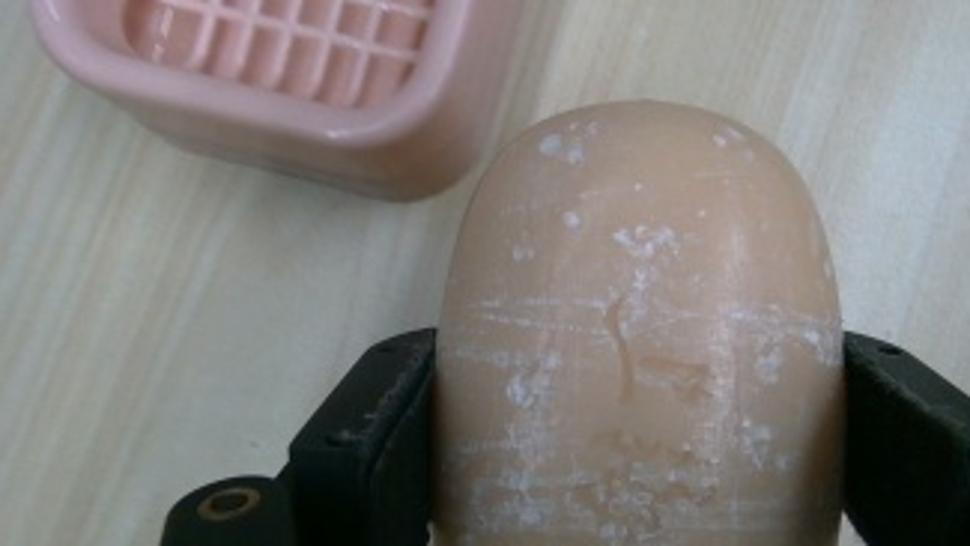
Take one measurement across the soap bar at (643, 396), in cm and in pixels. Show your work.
Actual span ≈ 5.2 cm
Opposite edges: (437, 396), (843, 396)
Span in pixels = 843 − 437 = 406 px
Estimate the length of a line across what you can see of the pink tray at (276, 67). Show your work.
Actual span ≈ 7.9 cm
Opposite edges: (91, 88), (496, 88)
Span in pixels = 496 − 91 = 405 px
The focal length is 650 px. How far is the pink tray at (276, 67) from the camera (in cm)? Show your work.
Distance = focal length × actual span ÷ span in pixels = 650 × 7.9 ÷ 405 = 12.7 cm
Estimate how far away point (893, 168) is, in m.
0.152
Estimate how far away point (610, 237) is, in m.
0.077
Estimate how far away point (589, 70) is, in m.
0.154
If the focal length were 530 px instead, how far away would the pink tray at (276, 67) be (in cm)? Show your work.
Distance = focal length × actual span ÷ span in pixels = 530 × 7.9 ÷ 405 = 10.3 cm
